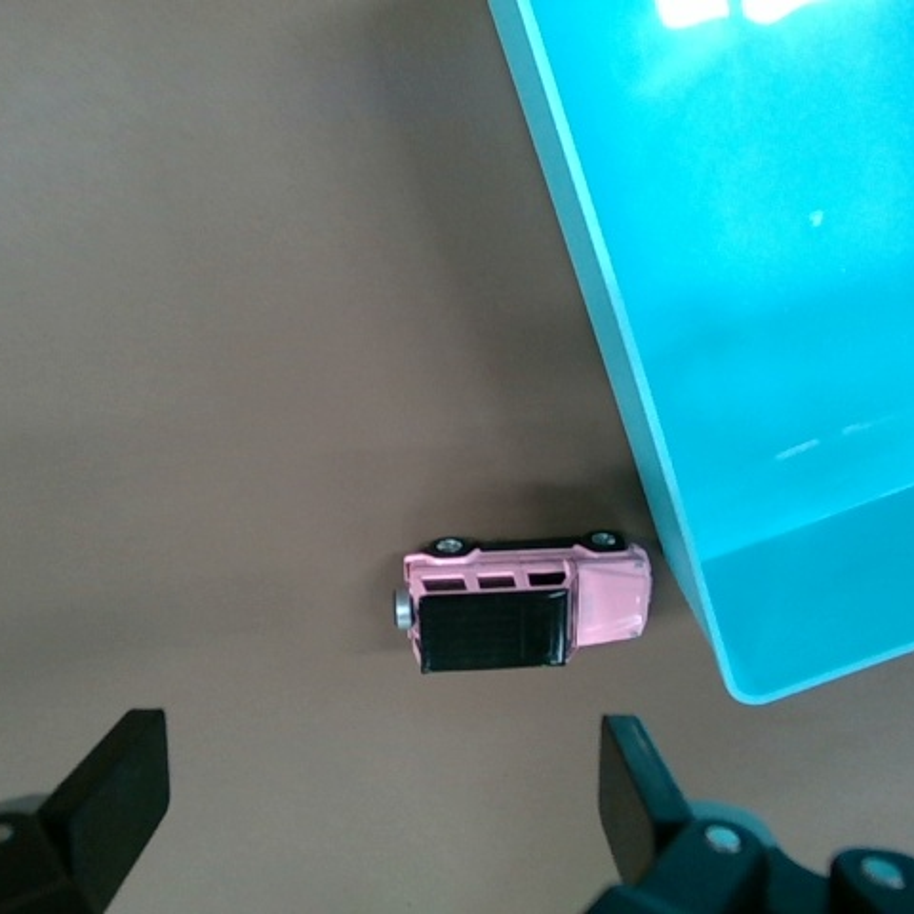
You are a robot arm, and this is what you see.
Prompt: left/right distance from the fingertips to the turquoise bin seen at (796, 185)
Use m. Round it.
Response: right by 0.18

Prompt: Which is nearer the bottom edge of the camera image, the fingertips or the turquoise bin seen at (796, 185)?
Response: the fingertips

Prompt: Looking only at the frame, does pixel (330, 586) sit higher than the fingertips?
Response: yes

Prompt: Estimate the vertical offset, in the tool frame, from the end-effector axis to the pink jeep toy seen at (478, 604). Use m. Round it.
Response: down by 0.03

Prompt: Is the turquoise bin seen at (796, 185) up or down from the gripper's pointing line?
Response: up

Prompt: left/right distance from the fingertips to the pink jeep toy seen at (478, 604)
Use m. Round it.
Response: right by 0.03

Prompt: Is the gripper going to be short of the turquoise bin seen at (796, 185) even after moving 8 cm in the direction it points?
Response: yes

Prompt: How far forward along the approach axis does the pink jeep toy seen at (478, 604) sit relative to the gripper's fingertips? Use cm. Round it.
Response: 18

